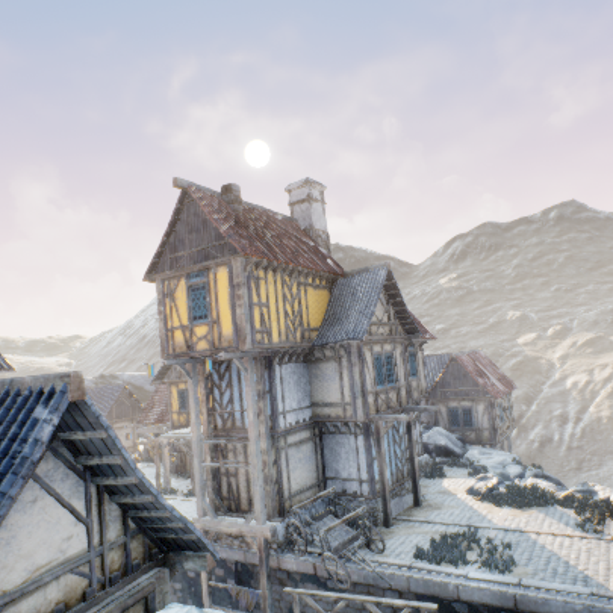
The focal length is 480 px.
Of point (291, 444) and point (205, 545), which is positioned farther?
point (291, 444)

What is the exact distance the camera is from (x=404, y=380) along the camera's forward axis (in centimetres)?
2077

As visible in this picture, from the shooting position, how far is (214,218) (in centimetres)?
1641

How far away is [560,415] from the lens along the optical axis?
54.5m

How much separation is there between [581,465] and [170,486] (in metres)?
40.9

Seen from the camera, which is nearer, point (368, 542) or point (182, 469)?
point (368, 542)

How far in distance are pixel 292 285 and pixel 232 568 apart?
34.3ft

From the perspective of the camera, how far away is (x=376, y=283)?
1918cm

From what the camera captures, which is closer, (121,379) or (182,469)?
(182,469)

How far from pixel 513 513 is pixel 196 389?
12799mm

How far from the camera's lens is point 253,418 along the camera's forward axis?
16391 mm

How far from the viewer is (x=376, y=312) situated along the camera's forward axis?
19.6 metres

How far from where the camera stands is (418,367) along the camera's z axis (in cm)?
2467

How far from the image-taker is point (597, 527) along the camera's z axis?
15.7m

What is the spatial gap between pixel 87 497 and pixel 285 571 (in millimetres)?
11700

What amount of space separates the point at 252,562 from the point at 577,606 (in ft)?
32.8

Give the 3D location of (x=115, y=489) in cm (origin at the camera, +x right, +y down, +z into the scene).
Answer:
(-263, 256, 664)

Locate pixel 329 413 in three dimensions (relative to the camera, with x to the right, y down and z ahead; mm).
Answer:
(896, 4232, 18610)

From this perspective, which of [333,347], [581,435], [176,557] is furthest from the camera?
[581,435]

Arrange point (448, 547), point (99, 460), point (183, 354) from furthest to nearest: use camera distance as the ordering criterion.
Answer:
1. point (183, 354)
2. point (448, 547)
3. point (99, 460)

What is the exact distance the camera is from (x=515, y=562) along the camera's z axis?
44.1ft

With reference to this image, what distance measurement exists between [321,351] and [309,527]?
20.9 feet

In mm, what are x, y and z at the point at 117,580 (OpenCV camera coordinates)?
(-2621, 3823, 6603)
